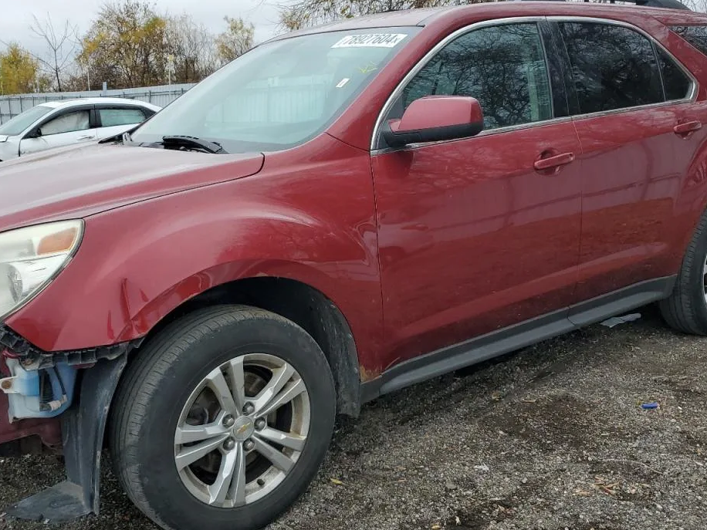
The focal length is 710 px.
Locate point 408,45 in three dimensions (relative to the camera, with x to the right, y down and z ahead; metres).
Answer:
(0.22, -0.89, 2.92)

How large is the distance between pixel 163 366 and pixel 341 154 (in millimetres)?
1016

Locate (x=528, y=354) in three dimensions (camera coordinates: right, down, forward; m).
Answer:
(1.01, 0.52, 4.19)

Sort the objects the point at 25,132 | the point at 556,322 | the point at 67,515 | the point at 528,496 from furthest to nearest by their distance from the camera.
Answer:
the point at 25,132 → the point at 556,322 → the point at 528,496 → the point at 67,515

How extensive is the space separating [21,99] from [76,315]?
27.0 meters

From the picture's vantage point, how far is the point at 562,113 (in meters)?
3.38

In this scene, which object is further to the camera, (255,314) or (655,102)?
(655,102)

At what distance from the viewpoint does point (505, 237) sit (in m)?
3.12

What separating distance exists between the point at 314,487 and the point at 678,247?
2465 mm

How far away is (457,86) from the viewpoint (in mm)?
3063

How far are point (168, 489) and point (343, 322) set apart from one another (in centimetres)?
87

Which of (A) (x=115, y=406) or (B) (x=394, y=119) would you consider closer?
(A) (x=115, y=406)

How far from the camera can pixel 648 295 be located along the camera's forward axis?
395 cm

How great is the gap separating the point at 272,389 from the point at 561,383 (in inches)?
74.5

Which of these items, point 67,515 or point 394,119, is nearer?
point 67,515

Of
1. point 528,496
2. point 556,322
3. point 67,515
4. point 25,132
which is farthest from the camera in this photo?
point 25,132

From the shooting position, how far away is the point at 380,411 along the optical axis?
350 cm

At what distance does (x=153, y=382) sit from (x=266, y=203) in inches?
28.0

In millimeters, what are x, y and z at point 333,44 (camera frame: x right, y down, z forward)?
(-93, -986, 3206)

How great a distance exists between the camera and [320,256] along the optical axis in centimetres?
254

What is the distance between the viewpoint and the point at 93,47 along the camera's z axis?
36617 millimetres

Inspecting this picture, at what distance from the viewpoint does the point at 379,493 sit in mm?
2752

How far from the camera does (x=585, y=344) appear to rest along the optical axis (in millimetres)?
4358
